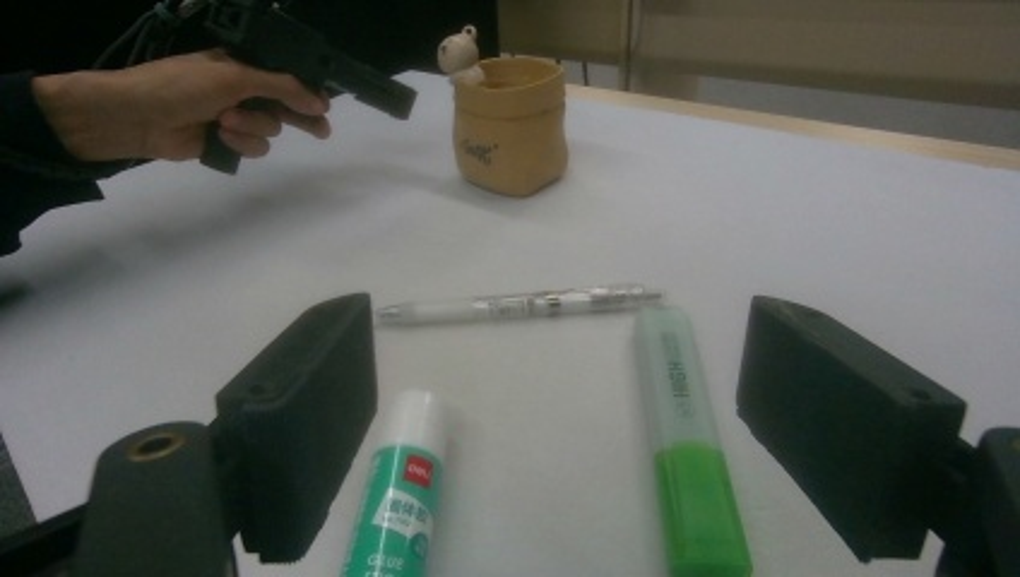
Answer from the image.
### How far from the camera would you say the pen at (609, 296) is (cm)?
26.9cm.

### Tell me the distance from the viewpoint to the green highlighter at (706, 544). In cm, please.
15.4cm.

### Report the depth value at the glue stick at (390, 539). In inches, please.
6.0in.

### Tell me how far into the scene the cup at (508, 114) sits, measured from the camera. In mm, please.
338mm.

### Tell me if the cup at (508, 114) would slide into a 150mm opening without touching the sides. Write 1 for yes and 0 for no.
1

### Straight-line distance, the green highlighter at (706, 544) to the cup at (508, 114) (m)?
0.271m.

